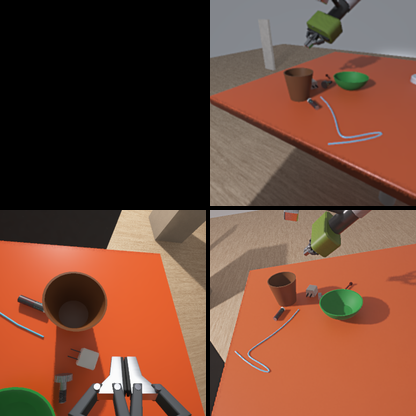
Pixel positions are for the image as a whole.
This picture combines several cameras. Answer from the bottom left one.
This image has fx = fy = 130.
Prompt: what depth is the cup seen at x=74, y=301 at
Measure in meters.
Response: I'd say 0.275 meters.

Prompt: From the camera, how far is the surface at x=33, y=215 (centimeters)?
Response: The camera is 58.6 centimeters from the surface at x=33, y=215.

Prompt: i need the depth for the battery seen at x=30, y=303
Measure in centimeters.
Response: The battery seen at x=30, y=303 sits about 24.3 centimeters away.

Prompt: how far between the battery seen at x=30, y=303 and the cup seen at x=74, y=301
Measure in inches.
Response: They're about 3.0 inches apart.

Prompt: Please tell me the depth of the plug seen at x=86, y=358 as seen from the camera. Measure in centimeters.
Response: The plug seen at x=86, y=358 sits about 22.9 centimeters away.

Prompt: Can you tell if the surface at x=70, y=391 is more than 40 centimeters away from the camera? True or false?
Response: False.

